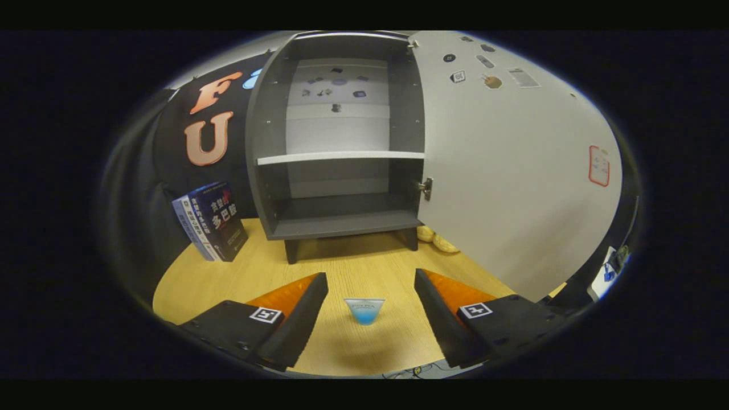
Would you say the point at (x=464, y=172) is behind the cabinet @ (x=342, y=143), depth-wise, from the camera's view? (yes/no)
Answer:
No.
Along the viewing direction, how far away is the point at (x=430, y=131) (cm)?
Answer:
Approximately 40.8 centimetres.
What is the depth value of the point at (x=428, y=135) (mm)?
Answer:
Approximately 421 millimetres.
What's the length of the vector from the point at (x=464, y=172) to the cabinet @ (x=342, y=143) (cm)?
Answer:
Approximately 48.3 centimetres.
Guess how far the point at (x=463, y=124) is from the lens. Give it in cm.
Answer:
Approximately 29.8 centimetres.
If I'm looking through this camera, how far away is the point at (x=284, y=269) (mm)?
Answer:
Approximately 468 millimetres.
